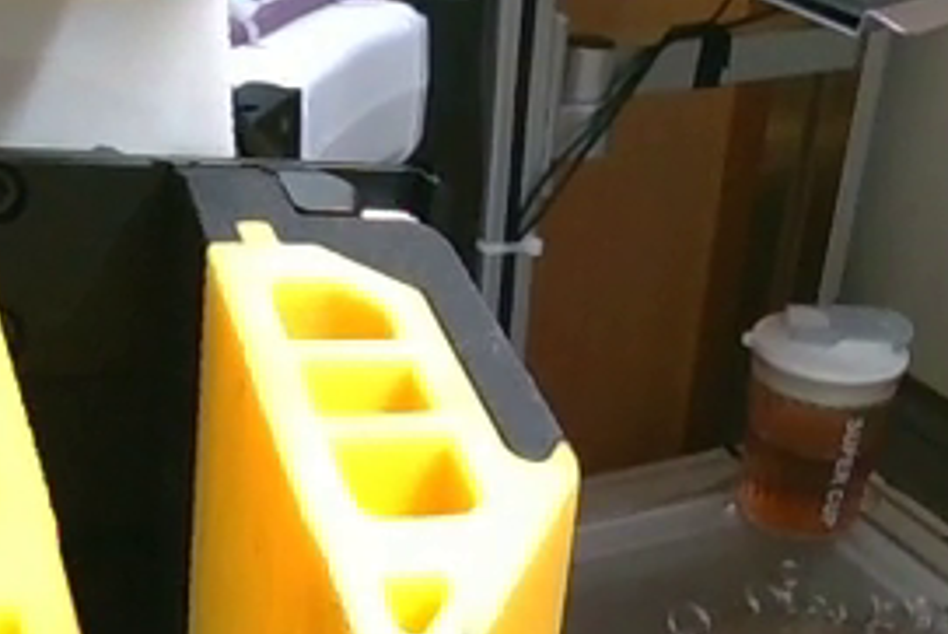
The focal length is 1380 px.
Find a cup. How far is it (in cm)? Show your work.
Pixel: (830, 366)
Opposite edges: (819, 538), (830, 311)
Size in pixels = sqrt((830 - 819)^2 + (538 - 311)^2) = 227 px
Actual size ≈ 14.6 cm
Distance from the camera = focal length * actual size / size in pixels = 1380 * 14.6 / 227 = 88.8 cm
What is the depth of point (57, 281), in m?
0.148
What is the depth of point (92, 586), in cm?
15.8
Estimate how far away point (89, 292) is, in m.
0.149
